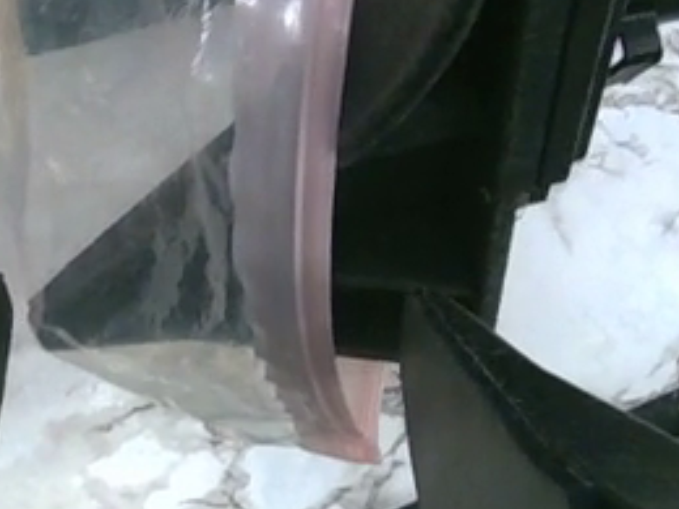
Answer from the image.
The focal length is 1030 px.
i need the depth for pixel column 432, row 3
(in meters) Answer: 0.111 m
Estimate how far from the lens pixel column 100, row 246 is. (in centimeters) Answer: 16.4 cm
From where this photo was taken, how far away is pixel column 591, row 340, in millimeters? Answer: 382 mm
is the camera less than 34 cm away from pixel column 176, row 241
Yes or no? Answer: yes
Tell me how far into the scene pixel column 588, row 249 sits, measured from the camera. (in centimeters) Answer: 37.8 cm
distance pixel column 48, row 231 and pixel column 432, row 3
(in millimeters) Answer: 86 mm
